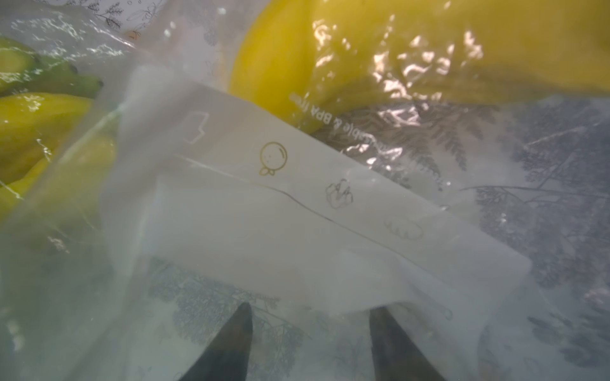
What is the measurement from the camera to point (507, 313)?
0.110 m

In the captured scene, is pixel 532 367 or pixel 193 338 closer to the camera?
pixel 532 367

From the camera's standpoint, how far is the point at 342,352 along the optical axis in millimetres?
120

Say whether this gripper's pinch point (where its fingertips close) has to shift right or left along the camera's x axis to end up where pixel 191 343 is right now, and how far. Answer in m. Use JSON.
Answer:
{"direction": "left", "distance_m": 0.076}

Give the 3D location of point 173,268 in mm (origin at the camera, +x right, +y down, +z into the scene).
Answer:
(-95, 50, 150)

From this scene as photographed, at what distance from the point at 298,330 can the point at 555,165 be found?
16.9cm

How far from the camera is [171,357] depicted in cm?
13.8

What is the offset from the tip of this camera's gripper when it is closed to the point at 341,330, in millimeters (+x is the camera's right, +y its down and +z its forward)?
(19, 23, 27)

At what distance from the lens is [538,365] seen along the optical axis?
0.104 meters

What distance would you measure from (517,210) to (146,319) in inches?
9.42

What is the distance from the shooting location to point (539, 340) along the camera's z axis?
106mm

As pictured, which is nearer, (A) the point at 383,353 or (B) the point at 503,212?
(A) the point at 383,353

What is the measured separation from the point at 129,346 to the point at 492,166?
0.254 m

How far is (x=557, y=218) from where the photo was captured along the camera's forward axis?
11.3 centimetres

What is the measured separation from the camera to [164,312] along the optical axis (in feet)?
0.475

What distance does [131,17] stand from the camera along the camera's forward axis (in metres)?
0.223

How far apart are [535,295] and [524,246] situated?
0.023 m

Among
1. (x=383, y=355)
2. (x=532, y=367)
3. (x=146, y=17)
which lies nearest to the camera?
(x=383, y=355)

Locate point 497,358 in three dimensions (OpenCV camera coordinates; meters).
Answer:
(0.096, 0.079, 0.108)

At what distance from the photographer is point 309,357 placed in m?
0.124

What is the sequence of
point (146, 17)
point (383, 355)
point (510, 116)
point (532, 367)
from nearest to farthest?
1. point (383, 355)
2. point (532, 367)
3. point (510, 116)
4. point (146, 17)

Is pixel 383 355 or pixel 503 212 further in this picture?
pixel 503 212

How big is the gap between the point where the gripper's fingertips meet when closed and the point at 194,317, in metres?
0.092

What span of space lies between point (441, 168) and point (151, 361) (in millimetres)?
218

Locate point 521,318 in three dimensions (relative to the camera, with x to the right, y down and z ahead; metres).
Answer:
(0.109, 0.060, 0.109)

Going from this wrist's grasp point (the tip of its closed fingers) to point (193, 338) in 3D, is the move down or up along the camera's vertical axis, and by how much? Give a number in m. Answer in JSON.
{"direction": "down", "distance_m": 0.038}
